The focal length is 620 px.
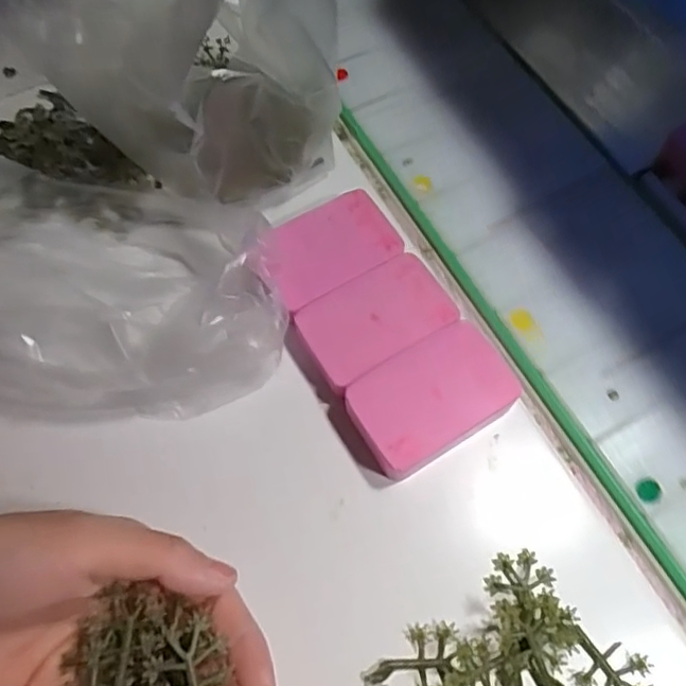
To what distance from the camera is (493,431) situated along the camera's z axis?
29.0 centimetres

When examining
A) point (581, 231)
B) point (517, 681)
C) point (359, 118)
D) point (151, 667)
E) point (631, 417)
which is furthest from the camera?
point (359, 118)

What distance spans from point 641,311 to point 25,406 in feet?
1.000

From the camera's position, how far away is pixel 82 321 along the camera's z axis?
1.001ft

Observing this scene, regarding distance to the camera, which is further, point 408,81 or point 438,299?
point 408,81

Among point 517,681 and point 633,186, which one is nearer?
point 517,681

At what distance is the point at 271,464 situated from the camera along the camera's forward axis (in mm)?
298

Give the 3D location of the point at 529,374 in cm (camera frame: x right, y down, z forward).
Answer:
(9.1, 1.5, 29.8)

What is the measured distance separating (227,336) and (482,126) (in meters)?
0.205

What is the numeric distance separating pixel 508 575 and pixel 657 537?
67 millimetres

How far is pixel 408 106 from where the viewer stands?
1.187ft

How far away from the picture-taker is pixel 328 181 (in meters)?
0.349

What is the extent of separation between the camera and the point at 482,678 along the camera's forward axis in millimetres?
246

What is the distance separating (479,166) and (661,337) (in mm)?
131

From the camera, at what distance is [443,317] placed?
11.54 inches

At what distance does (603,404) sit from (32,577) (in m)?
0.238

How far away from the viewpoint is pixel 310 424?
0.297 metres

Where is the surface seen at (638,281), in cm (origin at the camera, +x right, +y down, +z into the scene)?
(15.3, -3.2, 31.3)

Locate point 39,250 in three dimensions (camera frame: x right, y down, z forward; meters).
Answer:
(-0.156, -0.048, 0.327)

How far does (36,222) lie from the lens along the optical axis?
338 mm

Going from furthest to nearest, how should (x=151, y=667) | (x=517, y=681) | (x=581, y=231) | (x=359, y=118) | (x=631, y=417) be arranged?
(x=359, y=118)
(x=581, y=231)
(x=631, y=417)
(x=517, y=681)
(x=151, y=667)

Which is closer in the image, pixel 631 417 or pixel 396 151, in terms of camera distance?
pixel 631 417
